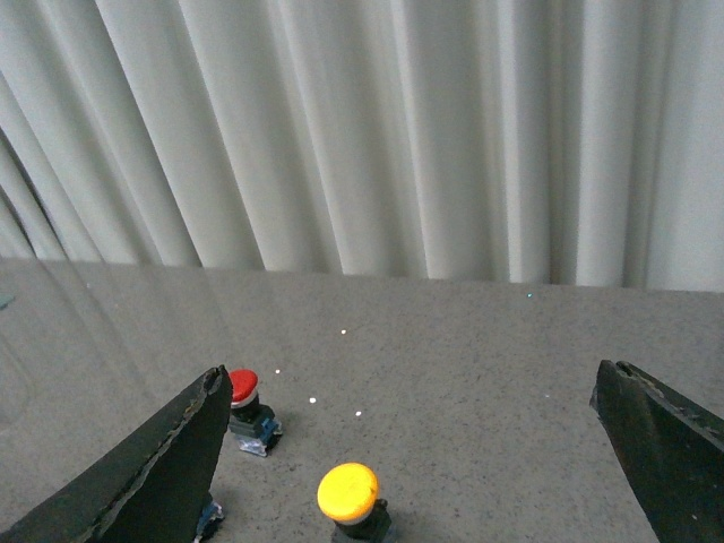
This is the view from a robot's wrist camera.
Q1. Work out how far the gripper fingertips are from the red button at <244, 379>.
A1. 0.326 m

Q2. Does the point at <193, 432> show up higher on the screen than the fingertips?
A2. no

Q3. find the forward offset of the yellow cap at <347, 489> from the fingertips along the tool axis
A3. 0.101 m

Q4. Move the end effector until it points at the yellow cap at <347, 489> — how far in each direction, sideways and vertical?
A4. left by 0.017 m, down by 0.186 m

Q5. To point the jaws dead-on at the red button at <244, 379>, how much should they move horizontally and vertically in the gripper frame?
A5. left by 0.113 m, down by 0.209 m

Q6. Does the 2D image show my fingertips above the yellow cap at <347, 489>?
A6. yes

